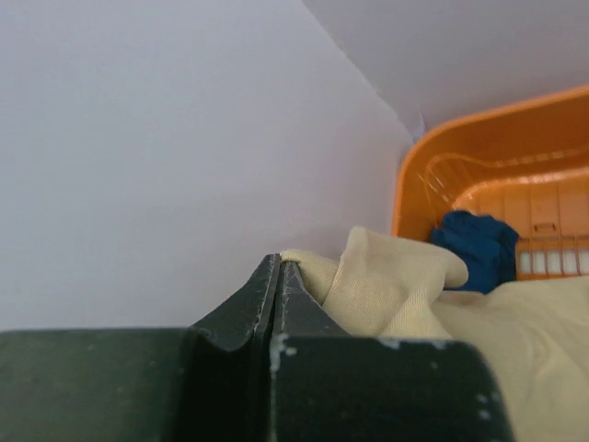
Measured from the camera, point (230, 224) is 27cm away.
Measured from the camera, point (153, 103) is 23cm away.
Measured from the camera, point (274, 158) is 31cm away.
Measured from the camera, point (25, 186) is 17cm away.
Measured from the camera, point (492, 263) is 44cm away.
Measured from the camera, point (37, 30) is 18cm away.
